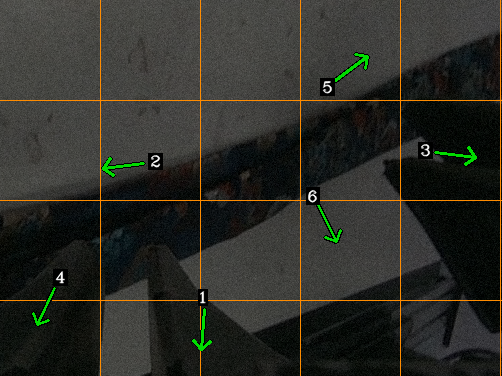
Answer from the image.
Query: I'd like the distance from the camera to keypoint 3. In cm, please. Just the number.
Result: 31.1
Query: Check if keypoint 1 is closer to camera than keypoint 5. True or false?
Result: True
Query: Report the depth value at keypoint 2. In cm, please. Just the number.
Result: 22.3
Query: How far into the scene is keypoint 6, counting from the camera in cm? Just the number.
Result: 45.0
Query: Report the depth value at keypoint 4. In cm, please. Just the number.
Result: 8.6
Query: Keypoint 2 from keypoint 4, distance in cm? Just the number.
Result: 14.3
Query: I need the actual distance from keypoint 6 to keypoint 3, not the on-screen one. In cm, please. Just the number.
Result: 15.7
